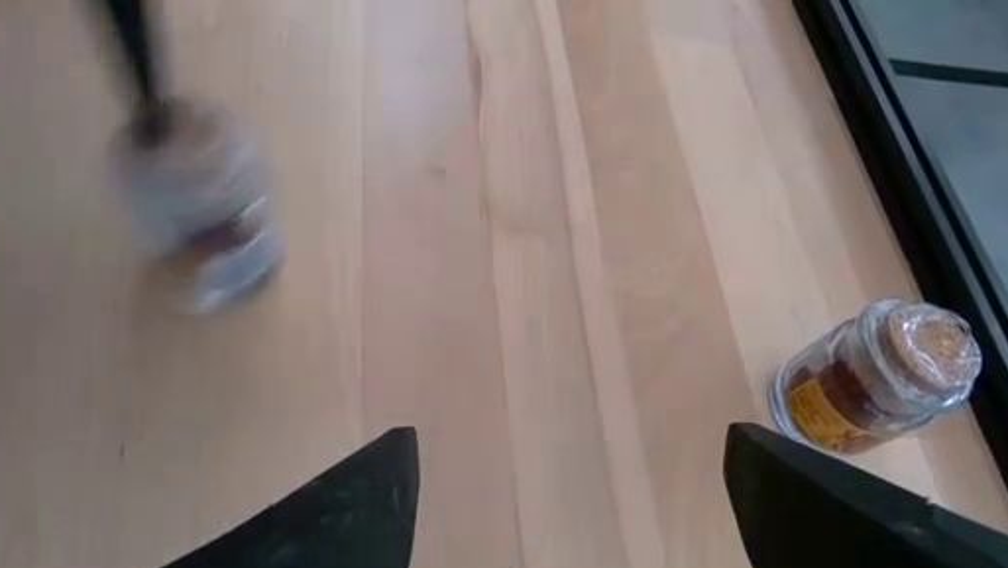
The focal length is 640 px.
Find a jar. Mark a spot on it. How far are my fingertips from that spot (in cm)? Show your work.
Where the fingertips would meet: at (569, 464), depth: about 10.9 cm
Jar: at (887, 372), depth: about 19.7 cm
Ahead = object depth - fingertip depth = 19.7 - 10.9 = 8.8 cm
Right of the fingertips: about 10.7 cm
Down from the fingertips: about -1.3 cm
Straight-line distance = sqrt(ahead^2 + right^2 + down^2) = sqrt(8.8^2 + 10.7^2 + (-1.3)^2) = 13.9 cm
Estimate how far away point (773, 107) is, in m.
0.321
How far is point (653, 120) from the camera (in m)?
0.298
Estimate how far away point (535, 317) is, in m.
0.237
